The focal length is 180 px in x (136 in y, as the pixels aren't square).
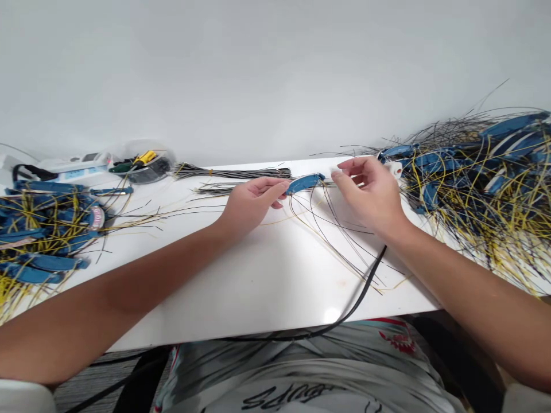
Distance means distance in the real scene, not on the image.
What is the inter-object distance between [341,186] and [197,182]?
11.31 inches

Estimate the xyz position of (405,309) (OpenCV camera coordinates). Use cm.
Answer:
(16.8, 17.8, 23.7)

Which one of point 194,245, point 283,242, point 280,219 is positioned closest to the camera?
point 194,245

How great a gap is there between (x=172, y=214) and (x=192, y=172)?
0.406 ft

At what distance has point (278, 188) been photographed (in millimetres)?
278

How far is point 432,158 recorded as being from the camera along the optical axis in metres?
0.365

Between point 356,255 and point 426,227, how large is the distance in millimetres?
149

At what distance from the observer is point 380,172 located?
0.798 feet

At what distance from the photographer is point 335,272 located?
0.865 feet

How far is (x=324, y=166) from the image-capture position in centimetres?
41.5

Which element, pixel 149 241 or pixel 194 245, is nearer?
pixel 194 245

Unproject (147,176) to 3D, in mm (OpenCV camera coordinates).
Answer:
(-260, -80, 362)

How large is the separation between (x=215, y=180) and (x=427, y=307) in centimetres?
43.4

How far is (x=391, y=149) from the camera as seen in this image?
41.2 cm

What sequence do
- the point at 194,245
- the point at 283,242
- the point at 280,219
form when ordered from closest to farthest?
the point at 194,245 < the point at 283,242 < the point at 280,219

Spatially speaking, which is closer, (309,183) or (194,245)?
(194,245)

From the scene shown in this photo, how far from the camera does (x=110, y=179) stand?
36.2 centimetres

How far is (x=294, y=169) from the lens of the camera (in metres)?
0.405

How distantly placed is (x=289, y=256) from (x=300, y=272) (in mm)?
32

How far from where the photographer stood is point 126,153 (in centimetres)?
41.6

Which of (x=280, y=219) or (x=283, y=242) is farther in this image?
(x=280, y=219)

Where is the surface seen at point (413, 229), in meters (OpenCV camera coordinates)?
(0.175, 0.038, 0.230)

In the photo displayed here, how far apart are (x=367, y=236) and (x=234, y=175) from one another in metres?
0.299
